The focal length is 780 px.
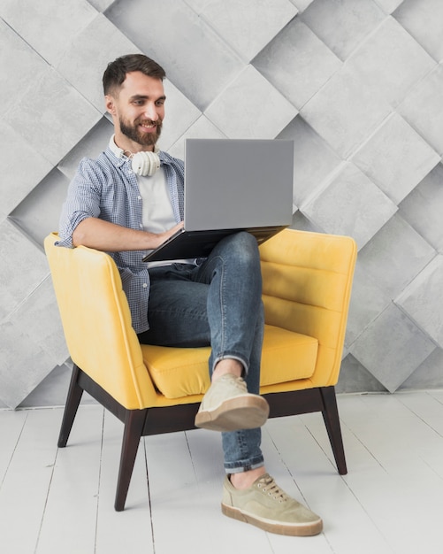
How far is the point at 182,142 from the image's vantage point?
7.70ft

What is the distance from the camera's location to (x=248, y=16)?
7.71 ft

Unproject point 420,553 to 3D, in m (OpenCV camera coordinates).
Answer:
(0.38, 0.52, 1.47)

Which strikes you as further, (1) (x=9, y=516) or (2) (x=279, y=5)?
(2) (x=279, y=5)

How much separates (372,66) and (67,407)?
139cm

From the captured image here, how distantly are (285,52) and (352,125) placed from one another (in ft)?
1.01

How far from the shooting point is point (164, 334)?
1771 millimetres

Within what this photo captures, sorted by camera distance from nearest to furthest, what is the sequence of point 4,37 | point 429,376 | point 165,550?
point 165,550, point 4,37, point 429,376

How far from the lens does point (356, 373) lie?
2590 millimetres

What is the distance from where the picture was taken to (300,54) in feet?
7.96

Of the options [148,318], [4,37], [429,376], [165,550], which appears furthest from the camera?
[429,376]

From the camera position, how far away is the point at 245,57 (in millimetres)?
2357

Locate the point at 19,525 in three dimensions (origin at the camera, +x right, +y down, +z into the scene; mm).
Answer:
(-413, 508, 1596)

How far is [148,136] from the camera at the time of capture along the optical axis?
1965 millimetres

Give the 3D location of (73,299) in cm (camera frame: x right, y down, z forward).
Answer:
(-34, 5, 180)

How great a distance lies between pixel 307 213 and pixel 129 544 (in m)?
1.27

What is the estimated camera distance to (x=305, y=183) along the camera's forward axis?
2.49 metres

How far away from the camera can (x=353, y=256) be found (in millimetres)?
1800

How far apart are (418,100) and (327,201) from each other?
44 centimetres

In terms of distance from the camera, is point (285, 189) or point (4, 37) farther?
point (4, 37)

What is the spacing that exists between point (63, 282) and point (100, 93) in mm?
700

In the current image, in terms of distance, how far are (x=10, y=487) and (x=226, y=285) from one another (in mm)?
708

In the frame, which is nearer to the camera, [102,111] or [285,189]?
[285,189]
